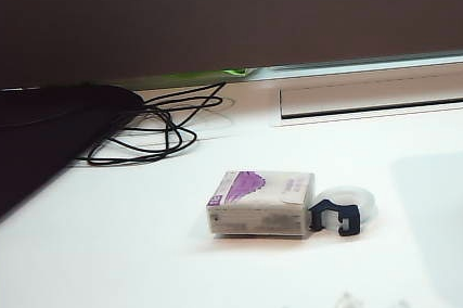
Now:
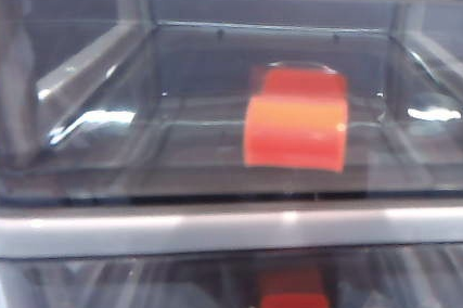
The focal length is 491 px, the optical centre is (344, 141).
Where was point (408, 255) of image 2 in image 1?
out of view
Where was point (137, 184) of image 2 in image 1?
out of view
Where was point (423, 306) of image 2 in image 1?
out of view
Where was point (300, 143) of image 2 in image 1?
out of view
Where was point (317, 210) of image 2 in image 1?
out of view
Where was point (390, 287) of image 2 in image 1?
out of view
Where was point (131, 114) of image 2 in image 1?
out of view
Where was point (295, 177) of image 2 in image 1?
out of view
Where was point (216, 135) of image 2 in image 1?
out of view
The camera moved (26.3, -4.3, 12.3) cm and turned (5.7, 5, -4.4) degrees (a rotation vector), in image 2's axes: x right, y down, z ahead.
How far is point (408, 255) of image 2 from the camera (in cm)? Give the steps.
Same point in image 1: out of view, so can't triangulate
Estimated depth ≈ 11.2 cm
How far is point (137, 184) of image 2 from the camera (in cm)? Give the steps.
Same point in image 1: out of view, so can't triangulate
Estimated depth ≈ 9.9 cm
